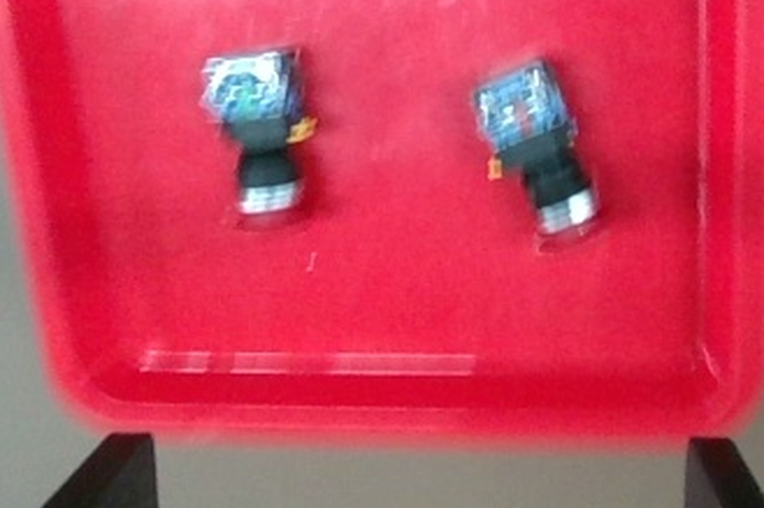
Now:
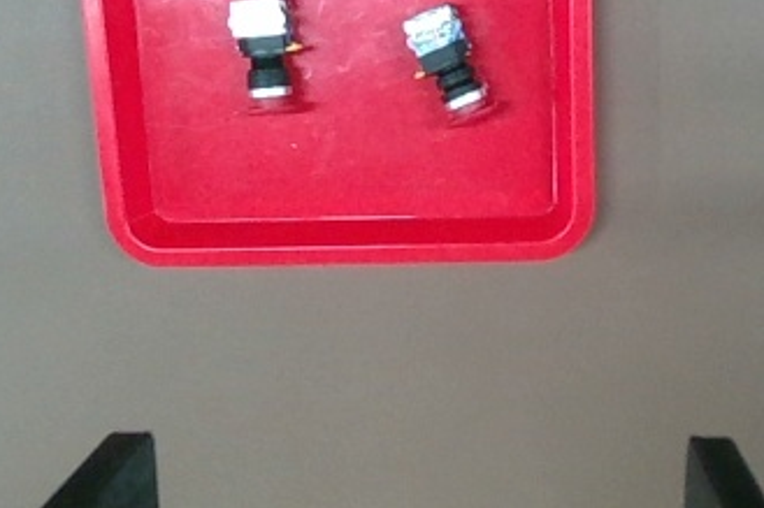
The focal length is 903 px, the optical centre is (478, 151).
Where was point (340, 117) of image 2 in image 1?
[377, 224]
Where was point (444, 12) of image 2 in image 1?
[535, 75]
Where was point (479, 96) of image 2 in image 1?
[588, 202]
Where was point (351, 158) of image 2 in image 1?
[395, 284]
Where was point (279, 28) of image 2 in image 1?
[278, 103]
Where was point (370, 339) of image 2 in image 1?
out of view
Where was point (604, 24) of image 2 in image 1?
out of view
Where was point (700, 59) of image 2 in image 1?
out of view
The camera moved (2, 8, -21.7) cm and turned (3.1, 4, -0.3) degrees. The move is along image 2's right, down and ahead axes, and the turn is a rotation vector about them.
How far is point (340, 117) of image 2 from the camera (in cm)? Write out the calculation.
Match in image 1: (377, 224)
Lens distortion: small
Corrected for the turn = (377, 224) rotated by (-3.1, -4, 0.3) degrees = (311, 274)
Shift in y = 274 - 117 = 157 px
Pixels from centre = 274 - 151 = 123 px
Depth = (focal length · move down - pixels from centre · move ahead) / shift = (903 · 8 - 123 · (-21.7)) / 157 = (7224 - (-2669.1)) / 157 = 9893.1 / 157 = 63.0 cm
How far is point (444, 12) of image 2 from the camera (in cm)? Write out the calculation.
Match in image 1: (535, 75)
Lens distortion: small
Corrected for the turn = (535, 75) rotated by (-3.1, -4, 0.3) degrees = (472, 124)
Shift in y = 124 - 12 = 112 px
Pixels from centre = 124 - 151 = -27 px
Depth = (focal length · move down - pixels from centre · move ahead) / shift = (903 · 8 - (-27) · (-21.7)) / 112 = (7224 - 585.9) / 112 = 6638.1 / 112 = 59.3 cm
